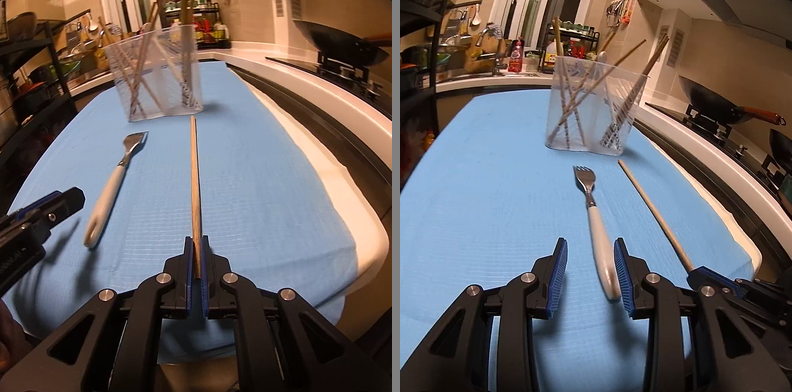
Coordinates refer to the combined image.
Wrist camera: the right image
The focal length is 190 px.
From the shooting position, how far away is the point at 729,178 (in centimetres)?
32.1

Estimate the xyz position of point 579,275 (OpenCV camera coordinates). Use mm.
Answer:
(-13, 66, 143)

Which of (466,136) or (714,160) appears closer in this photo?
(466,136)

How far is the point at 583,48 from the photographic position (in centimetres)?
106.8

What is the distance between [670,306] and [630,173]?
9.49 inches

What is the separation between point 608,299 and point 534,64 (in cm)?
149.7

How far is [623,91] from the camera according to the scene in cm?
26.0

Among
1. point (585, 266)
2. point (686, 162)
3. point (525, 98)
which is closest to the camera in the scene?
point (585, 266)

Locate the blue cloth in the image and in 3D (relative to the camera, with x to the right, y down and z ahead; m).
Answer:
(470, 196), at (-0.142, 0.000, 0.177)

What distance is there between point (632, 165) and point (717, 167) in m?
0.210

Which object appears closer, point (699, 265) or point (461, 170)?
point (699, 265)

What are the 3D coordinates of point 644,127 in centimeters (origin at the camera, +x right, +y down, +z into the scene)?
(15.4, -21.7, 55.1)

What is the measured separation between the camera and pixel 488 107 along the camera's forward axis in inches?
16.75

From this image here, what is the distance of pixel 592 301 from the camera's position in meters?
0.127

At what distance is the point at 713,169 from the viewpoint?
35.5 centimetres

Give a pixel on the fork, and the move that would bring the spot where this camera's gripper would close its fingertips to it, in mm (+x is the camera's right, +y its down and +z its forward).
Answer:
[597, 229], offset (5, -3, 44)

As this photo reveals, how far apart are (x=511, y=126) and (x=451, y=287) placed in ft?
1.090

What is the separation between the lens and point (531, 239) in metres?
0.159

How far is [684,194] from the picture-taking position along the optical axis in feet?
0.926
